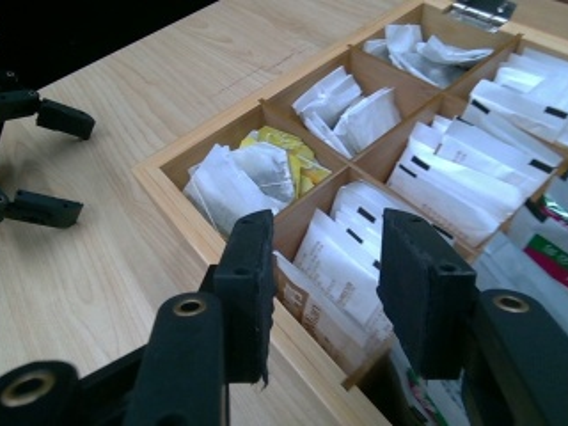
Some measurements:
Of the point at x=474, y=34 and the point at x=107, y=208, the more distant from the viewpoint is the point at x=107, y=208.
From the lens, the point at x=432, y=345 is about 73 mm away.
The vector from the point at x=474, y=34 to the point at x=252, y=189 has a length of 175 mm.
From the lens, the point at x=485, y=63 is about 208 mm away.
In camera coordinates, the point at x=36, y=196 has a depth of 258 mm.
Taking depth into account, the point at x=489, y=178 and the point at x=36, y=196 are 269 mm apart.
